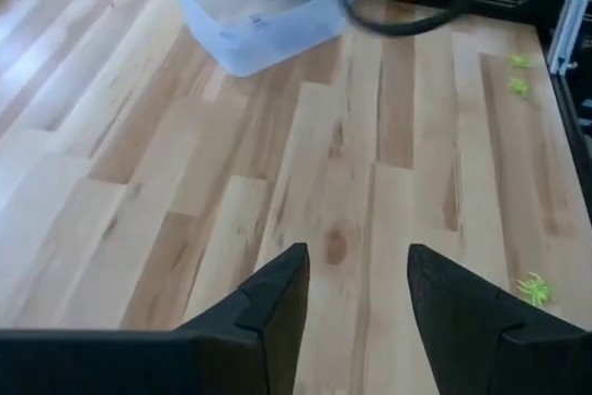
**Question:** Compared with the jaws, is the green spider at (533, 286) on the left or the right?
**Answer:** The green spider at (533, 286)? right.

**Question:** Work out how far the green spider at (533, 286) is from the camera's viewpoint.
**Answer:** I'd estimate 0.313 m.

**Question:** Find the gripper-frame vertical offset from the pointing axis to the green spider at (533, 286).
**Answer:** Nudge it 0.123 m down.

